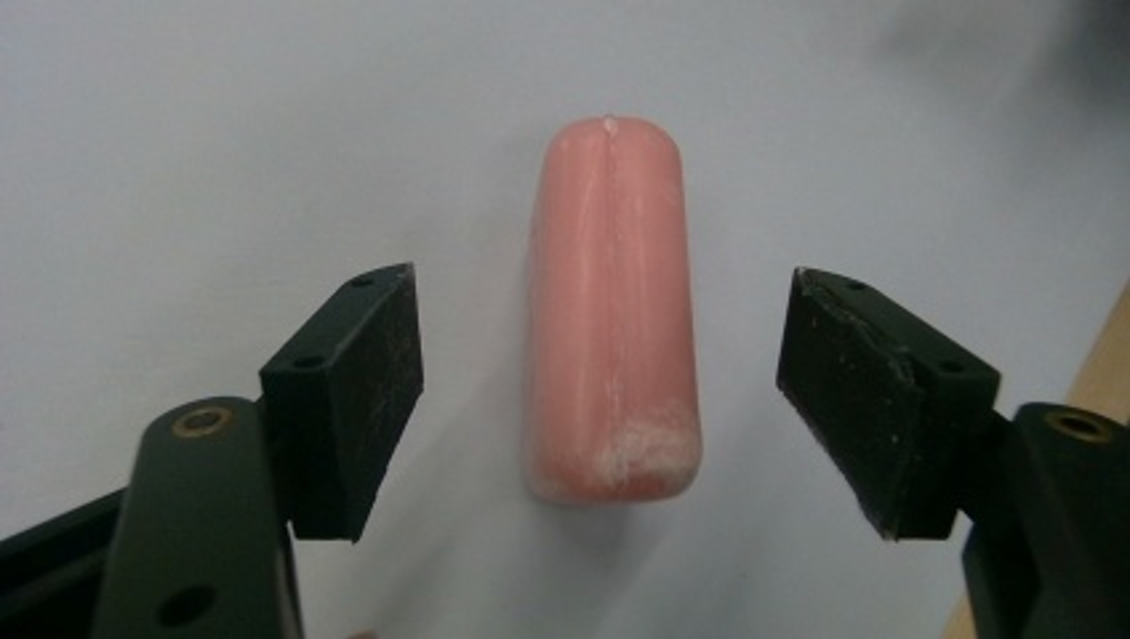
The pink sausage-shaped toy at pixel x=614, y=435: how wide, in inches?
approx. 1.2 inches
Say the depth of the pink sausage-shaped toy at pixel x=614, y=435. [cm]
approx. 9.9 centimetres
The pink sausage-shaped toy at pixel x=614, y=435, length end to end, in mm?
approx. 75 millimetres
